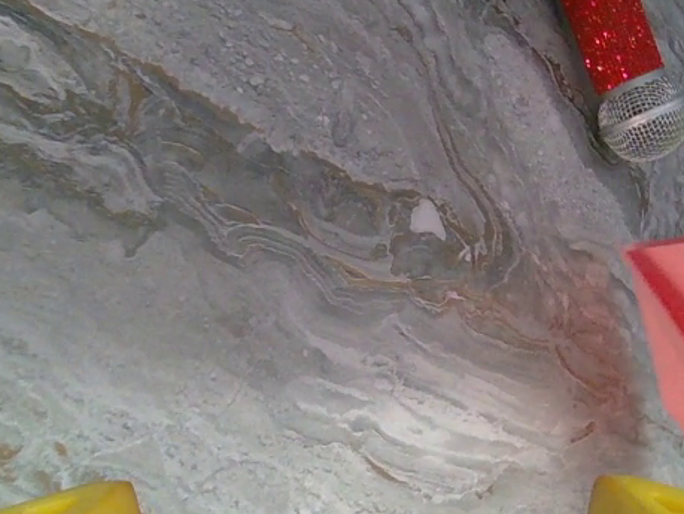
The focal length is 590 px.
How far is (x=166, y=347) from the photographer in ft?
0.633

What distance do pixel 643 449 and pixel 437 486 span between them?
16.7cm

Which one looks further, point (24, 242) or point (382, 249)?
point (382, 249)

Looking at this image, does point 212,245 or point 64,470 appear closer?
point 64,470

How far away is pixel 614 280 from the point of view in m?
0.350

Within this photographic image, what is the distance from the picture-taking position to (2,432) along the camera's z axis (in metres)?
0.163

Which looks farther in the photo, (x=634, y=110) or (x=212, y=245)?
(x=634, y=110)

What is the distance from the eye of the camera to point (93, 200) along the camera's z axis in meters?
0.189

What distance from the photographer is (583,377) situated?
316 millimetres

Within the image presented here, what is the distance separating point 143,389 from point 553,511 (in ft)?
0.701

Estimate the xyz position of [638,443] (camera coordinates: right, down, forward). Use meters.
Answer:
(0.176, 0.110, 0.335)

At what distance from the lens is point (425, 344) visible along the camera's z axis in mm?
256

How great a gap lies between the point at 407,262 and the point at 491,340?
0.061 metres

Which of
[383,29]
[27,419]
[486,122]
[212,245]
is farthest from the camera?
[486,122]

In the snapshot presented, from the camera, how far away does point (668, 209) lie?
1.324ft

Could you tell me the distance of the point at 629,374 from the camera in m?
0.342

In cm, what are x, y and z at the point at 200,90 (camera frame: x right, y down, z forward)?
(-5.2, -6.1, 21.9)

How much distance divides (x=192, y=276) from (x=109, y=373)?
42 millimetres

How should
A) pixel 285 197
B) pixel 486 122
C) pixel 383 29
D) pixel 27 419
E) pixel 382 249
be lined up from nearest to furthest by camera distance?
pixel 27 419 < pixel 285 197 < pixel 382 249 < pixel 383 29 < pixel 486 122

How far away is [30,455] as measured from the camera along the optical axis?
0.542ft

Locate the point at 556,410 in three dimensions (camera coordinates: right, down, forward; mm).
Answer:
(112, 80, 298)

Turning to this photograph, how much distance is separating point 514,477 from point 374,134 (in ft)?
0.570

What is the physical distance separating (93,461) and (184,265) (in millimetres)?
68
